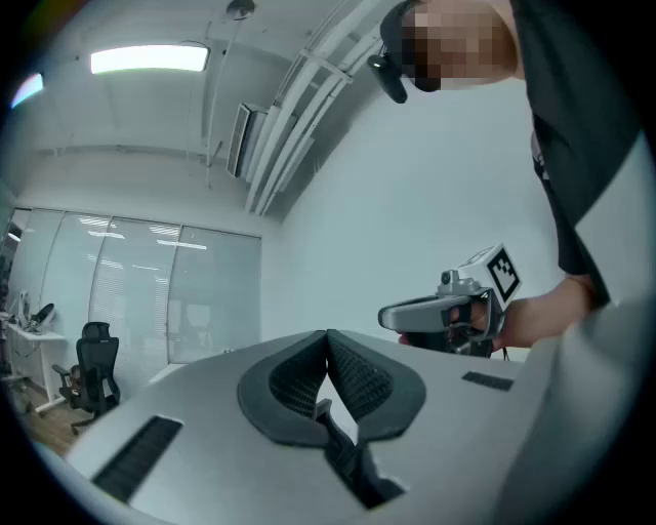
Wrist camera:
Prompt: Is pixel <202, 166> less than 4 metres out from the lens? Return JSON.
Response: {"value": true}

Prompt: Is pixel <343, 232> less than 2 metres out from the lens? Return JSON.
Response: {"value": true}

Prompt: Is pixel <201, 268> less than 1.1 metres out from the lens? Return JSON.
Response: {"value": false}

Prompt: Is pixel <217, 336> less than 3.5 metres out from the lens? Return JSON.
Response: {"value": true}

Prompt: Is pixel <322, 173> less than 0.8 metres out from the lens? Return JSON.
Response: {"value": false}

Prompt: Is pixel <284, 143> less than 3.1 metres out from the lens? Return JSON.
Response: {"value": true}

